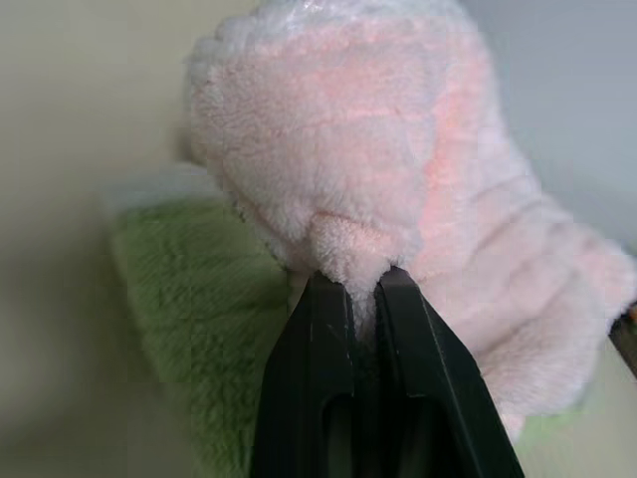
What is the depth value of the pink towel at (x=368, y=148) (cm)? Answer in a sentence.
Measured from the camera, the pink towel at (x=368, y=148) is 7.7cm away.
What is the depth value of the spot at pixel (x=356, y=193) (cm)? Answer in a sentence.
Measured from the camera, the spot at pixel (x=356, y=193) is 7.6cm away.
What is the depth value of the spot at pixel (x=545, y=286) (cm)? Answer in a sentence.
Measured from the camera, the spot at pixel (x=545, y=286) is 12.2cm away.
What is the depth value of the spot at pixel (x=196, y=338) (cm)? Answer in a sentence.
Measured from the camera, the spot at pixel (x=196, y=338) is 9.6cm away.
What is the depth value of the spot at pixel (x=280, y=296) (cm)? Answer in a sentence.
Measured from the camera, the spot at pixel (x=280, y=296) is 10.7cm away.
